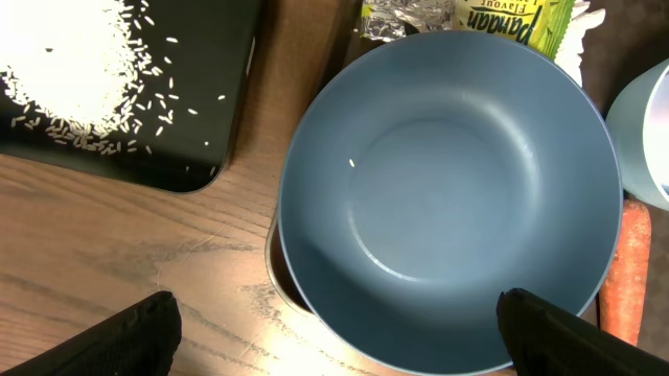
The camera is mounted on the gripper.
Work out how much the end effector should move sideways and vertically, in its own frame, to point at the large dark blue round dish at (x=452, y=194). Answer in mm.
The alignment correction needed for the large dark blue round dish at (x=452, y=194) in the tool frame is 82 mm to the right and 38 mm down.
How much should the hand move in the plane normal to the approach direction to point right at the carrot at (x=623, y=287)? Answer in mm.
To line the gripper up with the carrot at (x=623, y=287) in its own frame, it should move 197 mm to the right and 90 mm down.
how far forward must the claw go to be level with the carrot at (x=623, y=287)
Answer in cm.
Estimated 10.7 cm.
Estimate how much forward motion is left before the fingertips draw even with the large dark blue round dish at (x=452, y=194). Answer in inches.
Roughly 5.7 in ahead of the tips.
